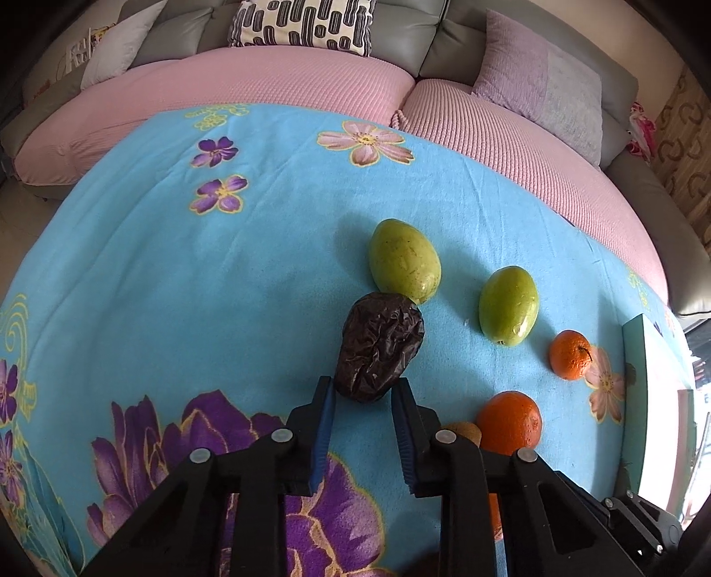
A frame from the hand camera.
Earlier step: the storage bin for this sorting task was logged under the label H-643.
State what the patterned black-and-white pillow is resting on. The sofa
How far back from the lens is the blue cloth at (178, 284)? 127 mm.
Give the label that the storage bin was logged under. H-643
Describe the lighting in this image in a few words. Soft indoor light, somewhat dim
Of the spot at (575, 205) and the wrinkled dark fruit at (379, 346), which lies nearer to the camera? The wrinkled dark fruit at (379, 346).
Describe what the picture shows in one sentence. A black two-fingered gripper is at a wrinkled dark item on a flowered blue cloth, with green and orange fruits nearby and a sofa with pillows in the background.
